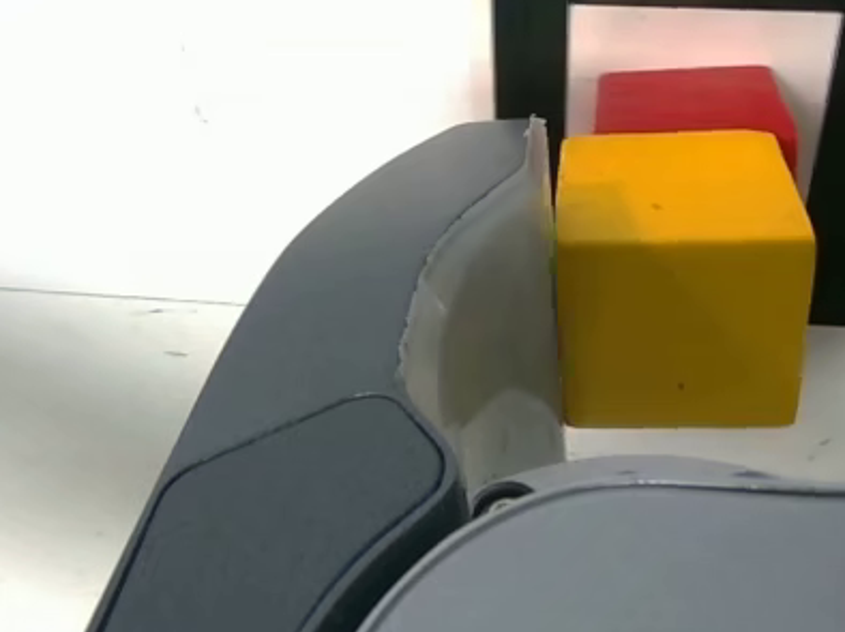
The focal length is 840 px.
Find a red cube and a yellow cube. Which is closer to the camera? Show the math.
Red cube: pixel (708, 97), depth ≈ 18.5 cm
Yellow cube: pixel (685, 253), depth ≈ 12.9 cm
Depths: 12.9 < 18.5
Closer to the camera: yellow cube
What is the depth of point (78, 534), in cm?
30.7
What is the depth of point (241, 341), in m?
0.08
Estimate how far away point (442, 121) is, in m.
0.21
